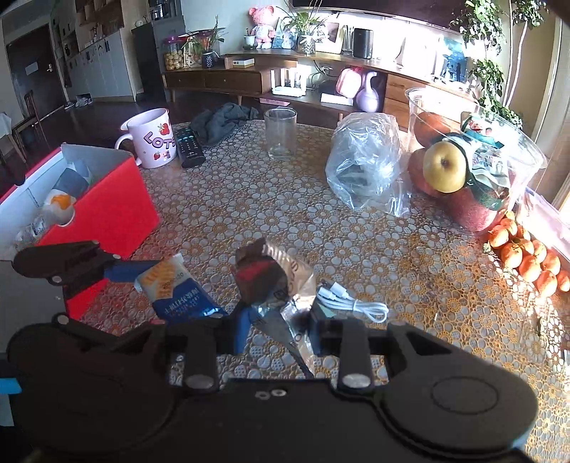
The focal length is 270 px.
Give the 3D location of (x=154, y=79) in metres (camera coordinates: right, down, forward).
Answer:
(-1.272, -1.652, 2.084)

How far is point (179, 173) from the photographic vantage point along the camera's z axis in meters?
0.427

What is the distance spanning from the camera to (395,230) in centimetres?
32.2

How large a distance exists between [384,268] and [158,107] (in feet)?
8.783

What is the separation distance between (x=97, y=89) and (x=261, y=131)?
13.170ft

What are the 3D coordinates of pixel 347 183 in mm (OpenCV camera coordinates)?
(88, -78, 332)

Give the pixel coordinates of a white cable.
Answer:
[353,303]

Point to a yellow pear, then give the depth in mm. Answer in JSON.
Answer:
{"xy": [445, 166], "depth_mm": 276}

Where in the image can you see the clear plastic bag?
(367, 164)

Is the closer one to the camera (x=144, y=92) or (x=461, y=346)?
(x=461, y=346)

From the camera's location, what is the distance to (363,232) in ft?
1.058

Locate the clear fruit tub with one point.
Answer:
(474, 167)

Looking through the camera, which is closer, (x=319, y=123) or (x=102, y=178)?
(x=102, y=178)

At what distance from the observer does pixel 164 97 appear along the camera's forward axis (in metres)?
2.192

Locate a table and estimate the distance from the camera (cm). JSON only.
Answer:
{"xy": [356, 242], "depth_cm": 31.1}

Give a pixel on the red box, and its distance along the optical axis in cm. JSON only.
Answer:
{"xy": [118, 210], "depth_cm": 26.6}

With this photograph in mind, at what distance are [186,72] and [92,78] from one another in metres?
2.358

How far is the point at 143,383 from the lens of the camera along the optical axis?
5.1cm

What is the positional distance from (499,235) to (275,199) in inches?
12.91

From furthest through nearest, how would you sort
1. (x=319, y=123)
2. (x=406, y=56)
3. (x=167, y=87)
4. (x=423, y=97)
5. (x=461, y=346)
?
(x=167, y=87) > (x=319, y=123) > (x=406, y=56) > (x=423, y=97) > (x=461, y=346)

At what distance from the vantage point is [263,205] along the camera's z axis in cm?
36.0

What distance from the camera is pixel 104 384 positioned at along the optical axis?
4.7cm

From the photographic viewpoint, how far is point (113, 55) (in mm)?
2090
